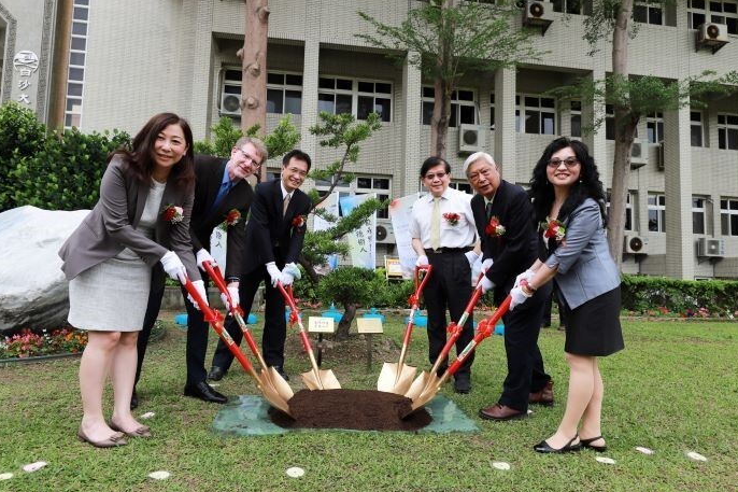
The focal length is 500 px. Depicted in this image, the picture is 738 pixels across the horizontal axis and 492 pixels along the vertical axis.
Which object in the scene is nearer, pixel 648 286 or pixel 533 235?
pixel 533 235

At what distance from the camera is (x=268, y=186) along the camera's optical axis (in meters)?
3.65

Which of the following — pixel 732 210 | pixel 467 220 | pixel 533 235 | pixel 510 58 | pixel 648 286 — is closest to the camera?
pixel 533 235

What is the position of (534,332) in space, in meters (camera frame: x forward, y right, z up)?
(2.94, 0.98, -0.51)

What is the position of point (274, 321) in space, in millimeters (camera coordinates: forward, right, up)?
(3698, -703, -562)

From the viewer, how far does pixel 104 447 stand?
7.35 ft

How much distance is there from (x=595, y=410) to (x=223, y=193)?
8.14 feet

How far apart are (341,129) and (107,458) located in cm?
375

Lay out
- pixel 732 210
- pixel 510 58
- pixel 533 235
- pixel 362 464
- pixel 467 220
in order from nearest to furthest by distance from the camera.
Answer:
pixel 362 464 < pixel 533 235 < pixel 467 220 < pixel 510 58 < pixel 732 210

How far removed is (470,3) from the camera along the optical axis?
9.92 metres

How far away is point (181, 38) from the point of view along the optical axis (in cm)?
1246

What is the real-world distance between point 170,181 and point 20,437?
1.41 meters

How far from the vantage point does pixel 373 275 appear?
476 cm

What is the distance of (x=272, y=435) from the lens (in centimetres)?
241

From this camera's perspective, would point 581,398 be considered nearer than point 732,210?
Yes

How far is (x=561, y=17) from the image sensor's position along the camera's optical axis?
13114 mm

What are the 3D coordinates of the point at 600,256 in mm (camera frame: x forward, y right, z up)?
(2351, 1102, -51)

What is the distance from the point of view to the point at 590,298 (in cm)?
230

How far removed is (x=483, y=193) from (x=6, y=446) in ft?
9.34

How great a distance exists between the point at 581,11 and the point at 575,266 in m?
13.9

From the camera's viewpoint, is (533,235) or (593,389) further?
(533,235)

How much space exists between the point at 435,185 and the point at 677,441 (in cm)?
215

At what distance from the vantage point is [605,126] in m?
13.7
